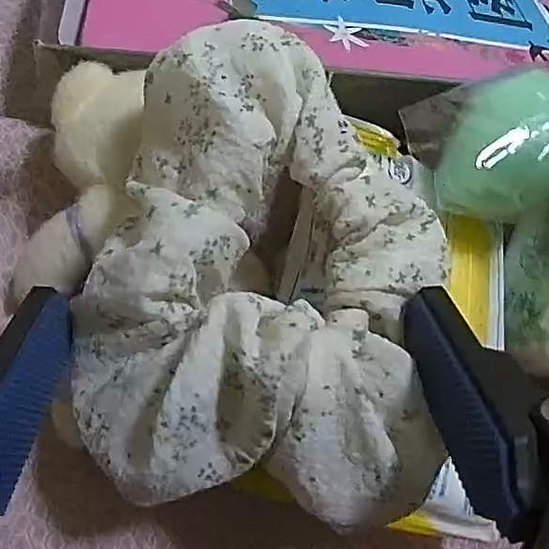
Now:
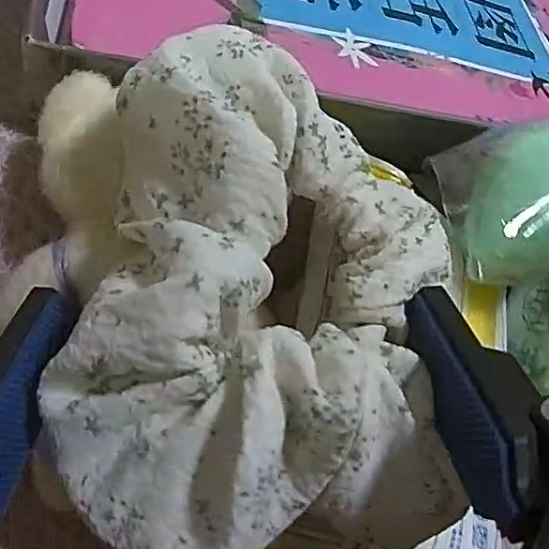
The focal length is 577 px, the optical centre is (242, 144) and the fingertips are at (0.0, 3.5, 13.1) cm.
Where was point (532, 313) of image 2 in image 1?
[529, 259]
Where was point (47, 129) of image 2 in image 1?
[58, 113]
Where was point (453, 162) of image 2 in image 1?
[423, 111]
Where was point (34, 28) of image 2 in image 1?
[43, 35]
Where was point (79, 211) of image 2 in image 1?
[92, 176]
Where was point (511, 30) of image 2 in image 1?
[507, 4]
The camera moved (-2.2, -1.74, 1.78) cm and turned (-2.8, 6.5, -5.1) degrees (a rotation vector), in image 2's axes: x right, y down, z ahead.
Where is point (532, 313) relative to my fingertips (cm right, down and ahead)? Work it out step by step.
In image 1: (529, 259)
Lens distortion: too large to triangulate
Estimated depth ≈ 15.1 cm
Right of the camera ≈ 8.6 cm
Down from the camera ≈ 5.0 cm
From the fingertips = (right, down, depth) − fingertips = (8.6, 5.0, 15.1) − (0.0, 3.5, 13.1) = (8.6, 1.5, 2.0) cm
Would the fingertips close on that exact spot? no
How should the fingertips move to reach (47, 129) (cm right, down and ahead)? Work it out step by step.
In image 1: (58, 113)
Lens distortion: small
Corrected for the turn = (58, 113) rotated by (2.8, -6.5, 5.1) degrees = (-13, 63)
Disparity in y = 63 − 129 = -66 px
Pixels from centre = 63 − 144 = -81 px
Depth = (focal length × move down − pixels from centre × move ahead) ÷ disparity = (577 × (-1.74) − (-81) × 1.78) ÷ (-66) = (-1003.98 − (-144.18)) ÷ (-66) = -859.8 ÷ (-66) = 13.0 cm
Right of the camera ≈ -4.6 cm
Down from the camera ≈ -0.4 cm
From the fingertips = (right, down, depth) − fingertips = (-4.6, -0.4, 13.0) − (0.0, 3.5, 13.1) = (-4.6, -3.9, -0.1) cm
Would the fingertips close on that exact spot? no
